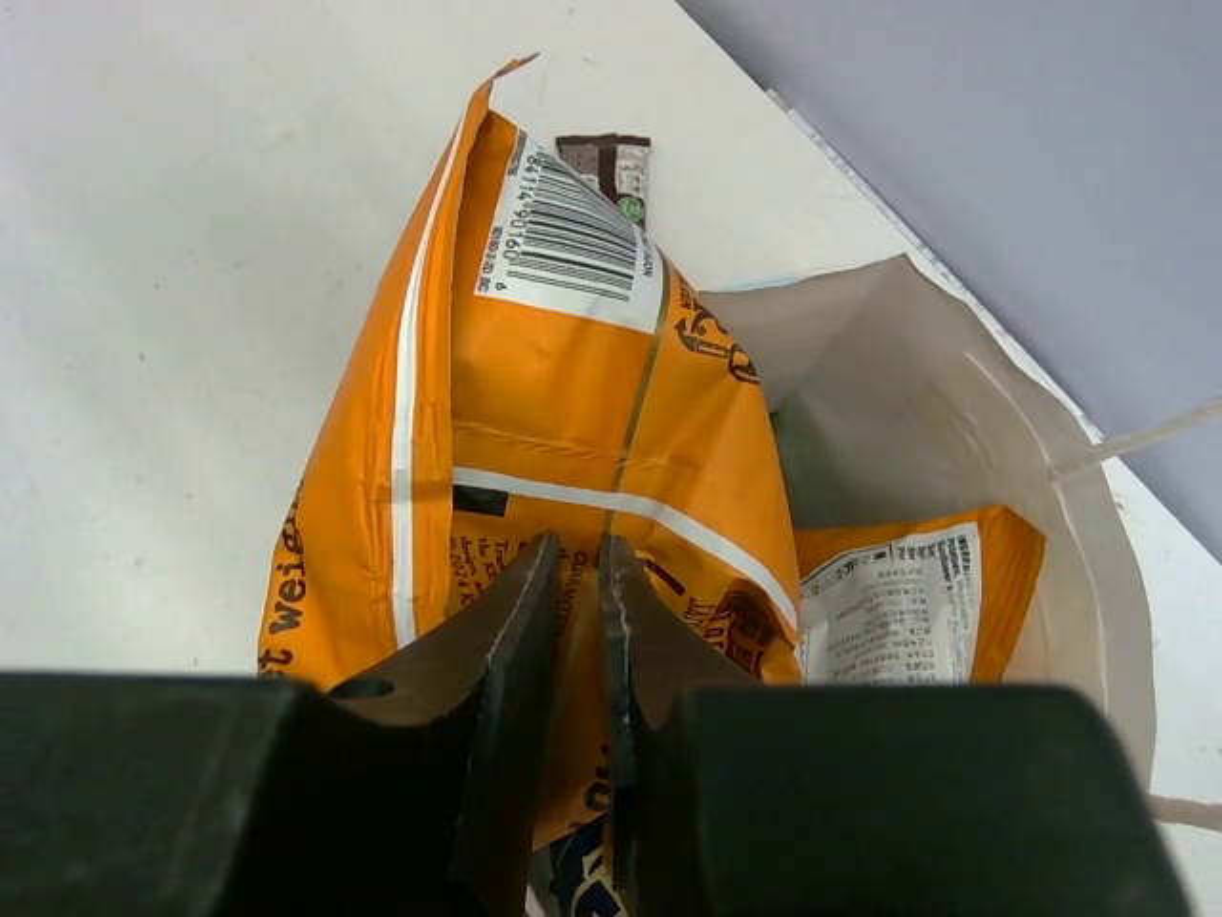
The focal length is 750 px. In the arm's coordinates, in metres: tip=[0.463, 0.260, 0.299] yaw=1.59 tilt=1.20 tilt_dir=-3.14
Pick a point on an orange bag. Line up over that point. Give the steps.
Orange bag: pixel (556, 383)
Going straight down, the gripper lands at: (579, 552)
Error right in the picture ≈ -0.005 m
Error up in the picture ≈ 0.028 m
Picture right, in the arm's axes = (cos(yaw), sin(yaw)) = (cos(1.59), sin(1.59)) = (-0.019, 1.000)
Picture up, in the arm's axes = (-sin(yaw), cos(yaw)) = (-1.000, -0.019)
Move = error right * picture right + error up * picture up = -0.005 * (-0.019, 1.000) + 0.028 * (-1.000, -0.019) = (-0.028, -0.006) m
Target = tip + move = (0.463, 0.260) + (-0.028, -0.006) = (0.435, 0.254) m
Distance to move = sqrt((-0.028)^2 + (-0.006)^2) = 0.029 m
Lined up before moving (within 0.02 m)? 0.029 >= 0.02, so no
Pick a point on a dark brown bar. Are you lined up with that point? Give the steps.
Dark brown bar: pixel (606, 165)
Going straight down, the gripper lands at: (579, 552)
Error right in the picture ≈ 0.010 m
Error up in the picture ≈ 0.305 m
Picture right, in the arm's axes = (cos(yaw), sin(yaw)) = (cos(1.59), sin(1.59)) = (-0.019, 1.000)
Picture up, in the arm's axes = (-sin(yaw), cos(yaw)) = (-1.000, -0.019)
Move = error right * picture right + error up * picture up = 0.010 * (-0.019, 1.000) + 0.305 * (-1.000, -0.019) = (-0.305, 0.004) m
Target = tip + move = (0.463, 0.260) + (-0.305, 0.004) = (0.158, 0.264) m
Distance to move = sqrt((-0.305)^2 + 0.004^2) = 0.305 m
Lined up (within 0.02 m)? 0.305 >= 0.02, so no
